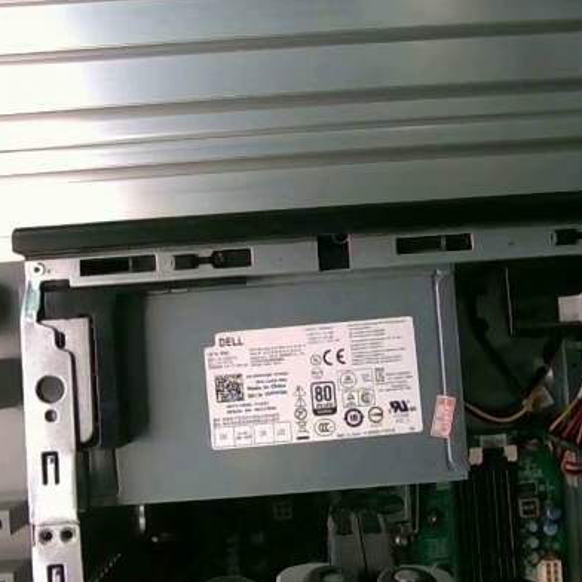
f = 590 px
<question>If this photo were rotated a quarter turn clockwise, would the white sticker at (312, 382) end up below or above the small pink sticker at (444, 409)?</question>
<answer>above</answer>
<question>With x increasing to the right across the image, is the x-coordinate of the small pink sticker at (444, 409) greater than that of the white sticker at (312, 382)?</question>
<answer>yes</answer>
